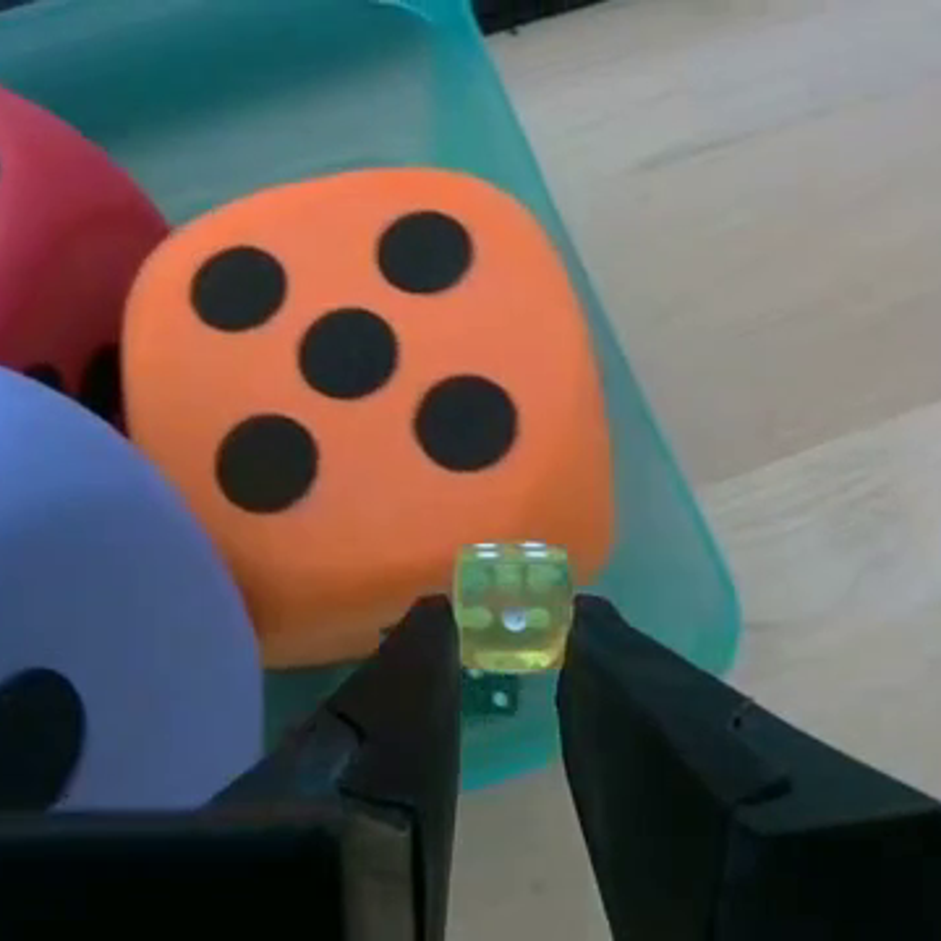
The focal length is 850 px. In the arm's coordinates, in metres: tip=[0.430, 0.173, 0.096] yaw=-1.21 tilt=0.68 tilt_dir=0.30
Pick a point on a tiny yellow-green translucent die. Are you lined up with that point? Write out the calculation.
Tiny yellow-green translucent die: at (511, 599)
Spot straight below the gripper: (506, 626)
Error right in the image ≈ 0.001 m
Error up in the image ≈ 0.002 m
Image right, in the arm's axes = (cos(yaw), sin(yaw)) = (cos(-1.21), sin(-1.21)) = (0.353, -0.936)
Image up, in the arm's axes = (-sin(yaw), cos(yaw)) = (0.936, 0.353)
Move = error right × image right + error up × image up = 0.001 × (0.353, -0.936) + 0.002 × (0.936, 0.353) = (0.002, 0.000) m
New position = tip + move = (0.430, 0.173) + (0.002, 0.000) = (0.432, 0.173) m
Distance to move = √(0.002² + 0.000²) = 0.002 m
Lined up (within 0.02 m)? 0.002 < 0.02, so yes
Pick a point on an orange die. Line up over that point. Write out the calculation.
Orange die: at (367, 380)
Spot straight below the gripper: (506, 626)
Error right in the image ≈ -0.019 m
Error up in the image ≈ 0.043 m
Image right, in the arm's axes = (cos(yaw), sin(yaw)) = (cos(-1.21), sin(-1.21)) = (0.353, -0.936)
Image up, in the arm's axes = (-sin(yaw), cos(yaw)) = (0.936, 0.353)
Move = error right × image right + error up × image up = -0.019 × (0.353, -0.936) + 0.043 × (0.936, 0.353) = (0.034, 0.033) m
New position = tip + move = (0.430, 0.173) + (0.034, 0.033) = (0.464, 0.206) m
Distance to move = √(0.034² + 0.033²) = 0.047 m
Already lined up (within 0.02 m)? 0.047 ≥ 0.02, so no
